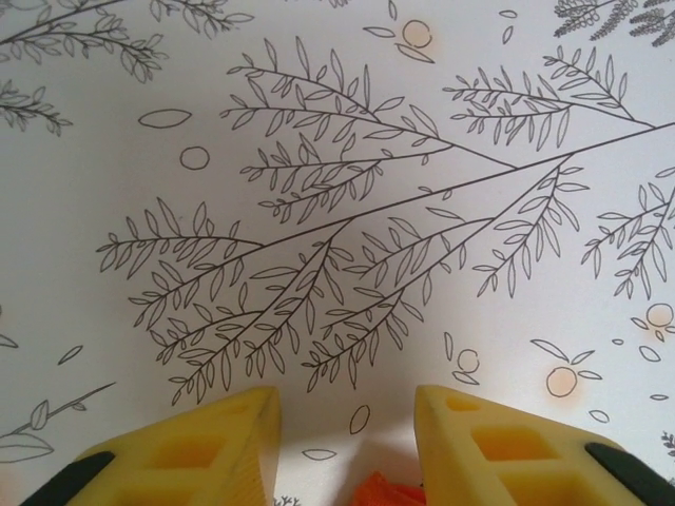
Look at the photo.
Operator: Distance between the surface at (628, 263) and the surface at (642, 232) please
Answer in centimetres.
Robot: My estimate is 1.0 cm.
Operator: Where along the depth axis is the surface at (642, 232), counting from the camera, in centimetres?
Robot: Maybe 11.0 cm.
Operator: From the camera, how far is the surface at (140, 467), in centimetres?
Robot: Roughly 6.0 cm.
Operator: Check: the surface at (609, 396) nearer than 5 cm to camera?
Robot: No
